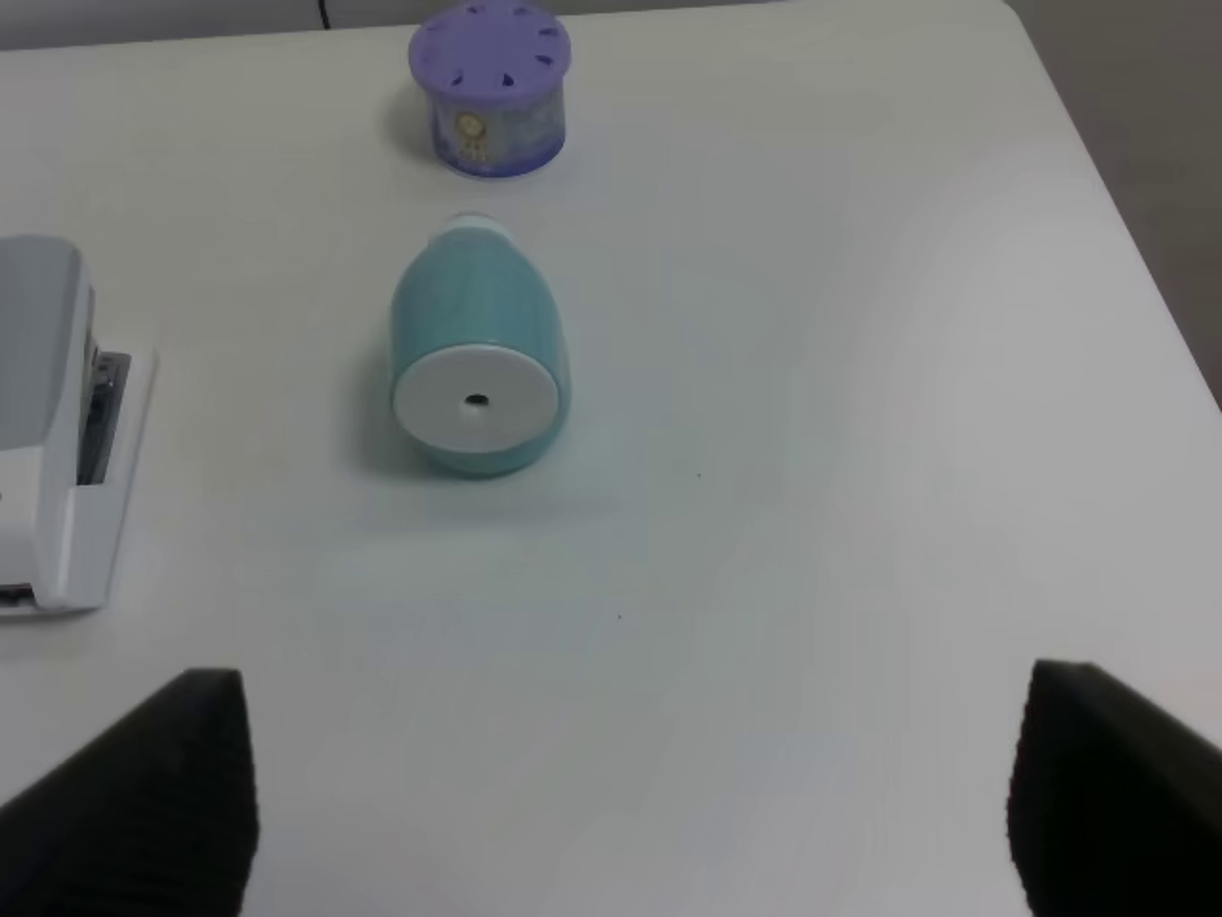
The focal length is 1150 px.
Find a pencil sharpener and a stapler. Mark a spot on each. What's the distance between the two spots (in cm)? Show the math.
Pencil sharpener: at (474, 369), depth ≈ 39.4 cm
Stapler: at (48, 449), depth ≈ 39.4 cm
Gap across the image ≈ 14.7 cm
Depth gap = 39.4 - 39.4 = 0.0 cm
Straight-line distance = sqrt(gap across the image^2 + depth gap^2) = sqrt(14.7^2 + 0.0^2) = 14.7 cm
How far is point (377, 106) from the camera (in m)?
0.609
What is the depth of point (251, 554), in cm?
44.3
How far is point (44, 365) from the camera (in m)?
0.402
